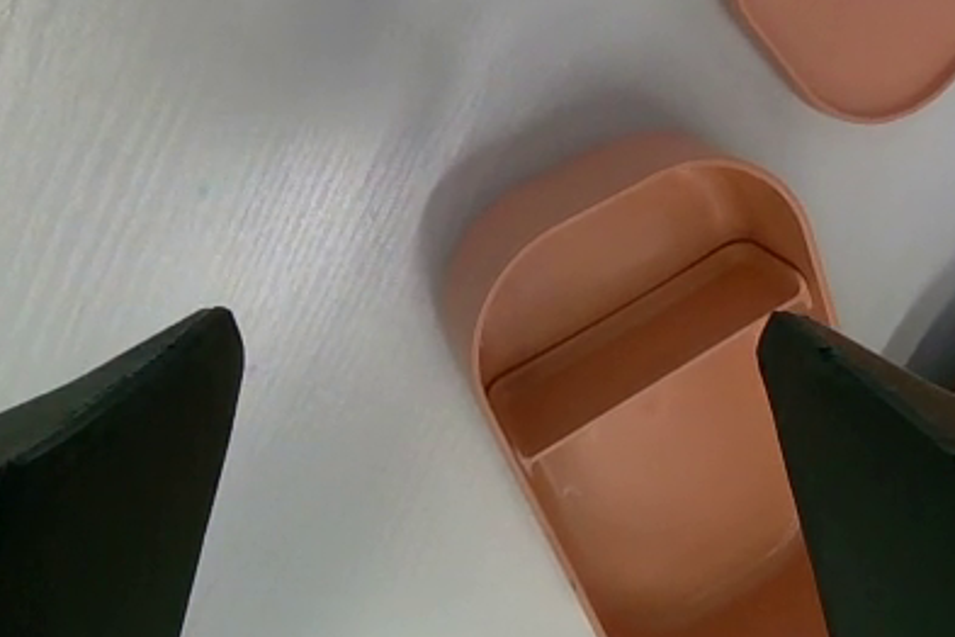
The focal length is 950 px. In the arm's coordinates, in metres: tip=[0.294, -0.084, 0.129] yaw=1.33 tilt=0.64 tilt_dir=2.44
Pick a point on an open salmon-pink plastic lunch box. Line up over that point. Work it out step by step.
Open salmon-pink plastic lunch box: at (674, 429)
Going straight down, the gripper lands at: (371, 163)
Offset right in the image ≈ 0.098 m
Offset up in the image ≈ -0.096 m
Image right, in the arm's axes = (cos(yaw), sin(yaw)) = (cos(1.33), sin(1.33)) = (0.238, 0.971)
Image up, in the arm's axes = (-sin(yaw), cos(yaw)) = (-0.971, 0.238)
Move = offset right × image right + offset up × image up = 0.098 × (0.238, 0.971) + (-0.096) × (-0.971, 0.238) = (0.117, 0.072) m
Goal = tip + move = (0.294, -0.084) + (0.117, 0.072) = (0.411, -0.012) m
Length of the move = √(0.117² + 0.072²) = 0.137 m
Already lined up (within 0.02 m)? 0.137 ≥ 0.02, so no
